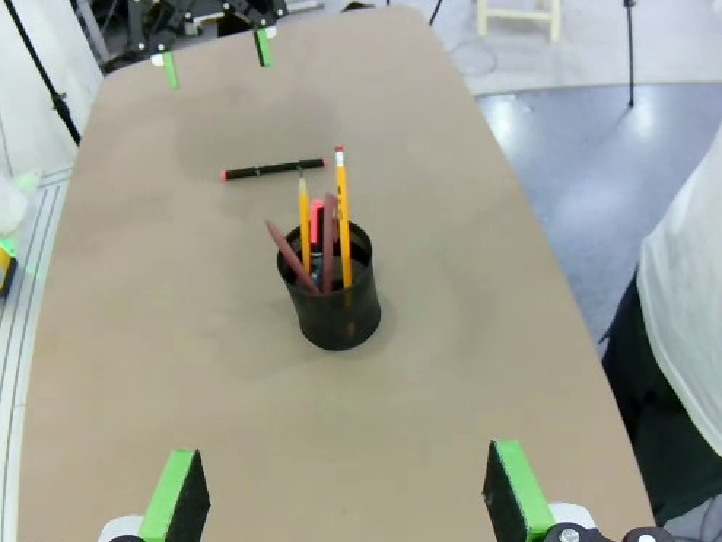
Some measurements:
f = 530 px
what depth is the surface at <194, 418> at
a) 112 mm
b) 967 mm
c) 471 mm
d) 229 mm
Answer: c
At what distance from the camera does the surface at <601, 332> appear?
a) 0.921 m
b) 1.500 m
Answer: b
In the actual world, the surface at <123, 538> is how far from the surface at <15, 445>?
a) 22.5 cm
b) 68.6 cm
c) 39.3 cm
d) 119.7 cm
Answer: b
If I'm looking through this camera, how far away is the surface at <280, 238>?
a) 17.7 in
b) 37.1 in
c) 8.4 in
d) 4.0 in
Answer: a
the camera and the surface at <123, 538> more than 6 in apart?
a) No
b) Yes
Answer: a
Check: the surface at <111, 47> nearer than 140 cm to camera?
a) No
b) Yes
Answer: a
